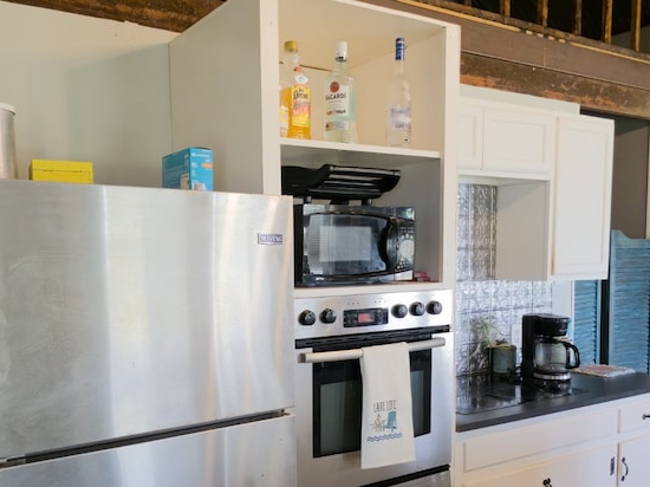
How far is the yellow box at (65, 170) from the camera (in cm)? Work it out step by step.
Opposite edges: (29, 169), (94, 173)
Real span ≈ 14.8 cm
Span in pixels = √((94 - 29)² + (173 - 169)²) = 65 px
Focal length ≈ 650 px
Distance = focal length × real span / span in pixels = 650 × 14.8 / 65 = 148.0 cm
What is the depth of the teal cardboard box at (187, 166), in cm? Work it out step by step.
Opposite edges: (161, 169), (213, 169)
Real span ≈ 13.5 cm
Span in pixels = 213 - 161 = 52 px
Distance = focal length × real span / span in pixels = 650 × 13.5 / 52 = 168.8 cm
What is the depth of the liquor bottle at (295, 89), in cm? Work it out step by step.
Opposite edges: (294, 40), (294, 138)
Real span ≈ 29.0 cm
Span in pixels = 138 - 40 = 98 px
Distance = focal length × real span / span in pixels = 650 × 29.0 / 98 = 192.3 cm
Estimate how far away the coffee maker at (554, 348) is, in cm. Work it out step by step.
Opposite edges: (551, 314), (552, 391)
Real span ≈ 34.3 cm
Span in pixels = √((552 - 551)² + (391 - 314)²) = 77 px
Distance = focal length × real span / span in pixels = 650 × 34.3 / 77 = 289.5 cm
